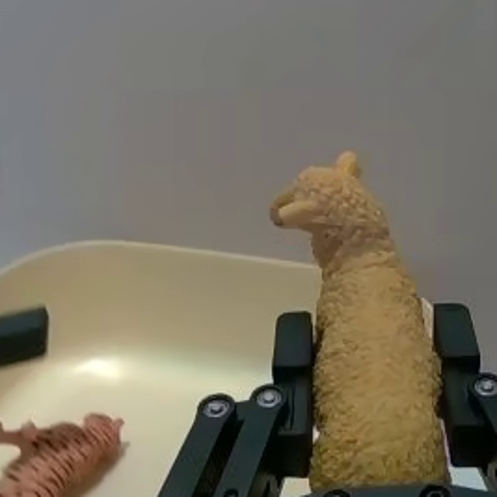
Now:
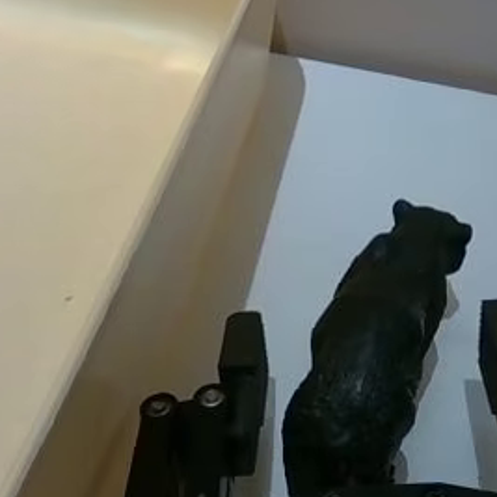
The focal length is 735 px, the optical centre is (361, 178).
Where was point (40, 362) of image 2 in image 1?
out of view
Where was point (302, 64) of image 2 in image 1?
hidden
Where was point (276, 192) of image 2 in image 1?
out of view
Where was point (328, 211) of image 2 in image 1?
out of view
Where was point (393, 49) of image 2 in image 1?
out of view
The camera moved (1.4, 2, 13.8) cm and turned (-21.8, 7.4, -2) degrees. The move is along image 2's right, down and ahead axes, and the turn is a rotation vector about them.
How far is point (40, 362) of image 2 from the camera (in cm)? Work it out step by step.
Same point in image 1: out of view, so can't triangulate
Depth by eye ≈ 19.1 cm
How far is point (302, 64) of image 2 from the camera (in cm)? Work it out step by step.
Same point in image 1: hidden, so can't triangulate
Depth by eye ≈ 29.1 cm
